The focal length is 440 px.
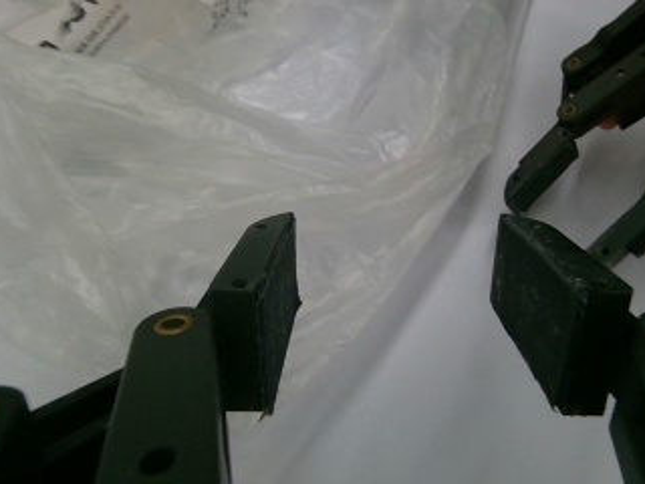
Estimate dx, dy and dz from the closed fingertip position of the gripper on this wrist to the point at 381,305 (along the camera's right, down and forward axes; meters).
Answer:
(0.008, 0.026, 0.079)

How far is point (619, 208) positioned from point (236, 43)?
0.23 m

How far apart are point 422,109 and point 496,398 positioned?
0.524 ft

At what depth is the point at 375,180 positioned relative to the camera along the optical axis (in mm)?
222

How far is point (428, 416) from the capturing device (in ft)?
0.55

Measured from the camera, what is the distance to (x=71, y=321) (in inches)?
6.83

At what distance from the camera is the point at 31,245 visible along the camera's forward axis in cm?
18.5

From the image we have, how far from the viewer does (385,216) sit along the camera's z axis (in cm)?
21.2

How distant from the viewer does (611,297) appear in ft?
0.22

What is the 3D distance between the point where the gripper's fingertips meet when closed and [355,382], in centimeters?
8.2

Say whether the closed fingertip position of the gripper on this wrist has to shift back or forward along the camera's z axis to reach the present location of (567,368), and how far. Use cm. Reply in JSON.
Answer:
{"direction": "back", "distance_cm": 3.9}

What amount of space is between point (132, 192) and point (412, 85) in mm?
165

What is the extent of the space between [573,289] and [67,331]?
17.4 centimetres

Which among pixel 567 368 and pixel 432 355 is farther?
pixel 432 355

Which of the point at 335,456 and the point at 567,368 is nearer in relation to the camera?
the point at 567,368

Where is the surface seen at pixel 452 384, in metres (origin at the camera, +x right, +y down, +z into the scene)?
(0.053, 0.058, 0.176)

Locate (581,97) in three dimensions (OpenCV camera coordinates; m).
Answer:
(0.115, -0.064, 0.186)

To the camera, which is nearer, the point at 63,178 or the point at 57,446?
the point at 57,446

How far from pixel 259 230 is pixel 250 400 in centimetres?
3.5

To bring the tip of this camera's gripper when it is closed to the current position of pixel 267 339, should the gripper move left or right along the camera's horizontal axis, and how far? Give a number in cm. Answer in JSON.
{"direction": "left", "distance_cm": 2.8}

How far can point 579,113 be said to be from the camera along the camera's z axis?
0.18 meters

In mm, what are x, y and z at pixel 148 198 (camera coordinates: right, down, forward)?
(-78, -19, 202)

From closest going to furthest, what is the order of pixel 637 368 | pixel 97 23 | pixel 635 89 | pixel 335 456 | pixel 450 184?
1. pixel 637 368
2. pixel 335 456
3. pixel 635 89
4. pixel 450 184
5. pixel 97 23

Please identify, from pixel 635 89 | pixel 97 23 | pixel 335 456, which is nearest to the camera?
pixel 335 456

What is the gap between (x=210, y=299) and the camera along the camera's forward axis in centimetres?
7.5

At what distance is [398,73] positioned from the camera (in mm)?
261

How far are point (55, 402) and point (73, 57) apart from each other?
0.727 feet
